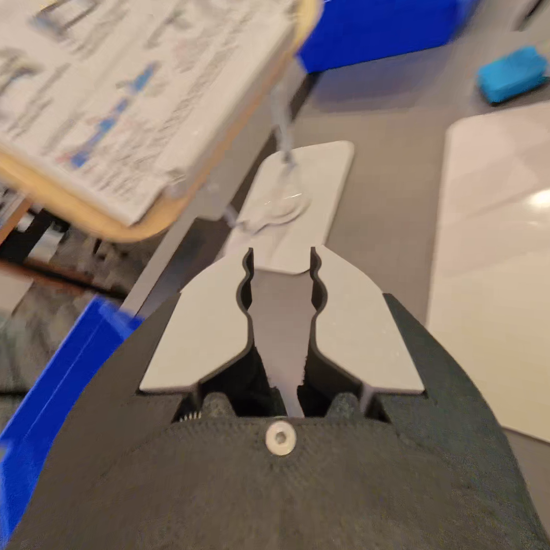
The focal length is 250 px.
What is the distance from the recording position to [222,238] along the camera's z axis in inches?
16.93

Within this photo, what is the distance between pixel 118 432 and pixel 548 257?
0.996 feet

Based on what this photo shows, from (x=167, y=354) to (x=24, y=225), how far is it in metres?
1.675

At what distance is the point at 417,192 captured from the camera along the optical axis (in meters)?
0.281

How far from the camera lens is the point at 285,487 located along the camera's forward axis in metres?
0.044

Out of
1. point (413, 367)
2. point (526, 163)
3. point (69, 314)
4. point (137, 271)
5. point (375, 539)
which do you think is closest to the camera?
point (375, 539)

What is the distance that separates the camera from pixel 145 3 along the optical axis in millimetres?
218

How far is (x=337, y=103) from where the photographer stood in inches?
16.39

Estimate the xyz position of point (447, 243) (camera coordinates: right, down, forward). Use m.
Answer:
(0.174, -0.032, 0.244)

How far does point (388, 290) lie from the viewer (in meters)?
0.257

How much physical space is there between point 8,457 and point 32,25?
45.5 centimetres

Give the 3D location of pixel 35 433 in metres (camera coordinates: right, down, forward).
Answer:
(-0.320, 0.212, 0.345)

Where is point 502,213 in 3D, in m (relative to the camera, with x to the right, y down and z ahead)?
(0.217, -0.058, 0.229)

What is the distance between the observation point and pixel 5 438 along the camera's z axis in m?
0.326

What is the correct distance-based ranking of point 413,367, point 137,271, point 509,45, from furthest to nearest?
point 137,271 > point 509,45 > point 413,367

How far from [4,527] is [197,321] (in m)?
0.371

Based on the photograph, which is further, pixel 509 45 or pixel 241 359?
pixel 509 45

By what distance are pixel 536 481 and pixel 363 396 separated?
0.210 meters

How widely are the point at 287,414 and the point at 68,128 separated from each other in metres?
0.329

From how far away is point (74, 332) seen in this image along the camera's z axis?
0.345m

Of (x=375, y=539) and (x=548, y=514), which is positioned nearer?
(x=375, y=539)

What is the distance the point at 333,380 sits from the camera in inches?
2.71

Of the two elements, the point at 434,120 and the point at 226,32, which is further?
the point at 434,120
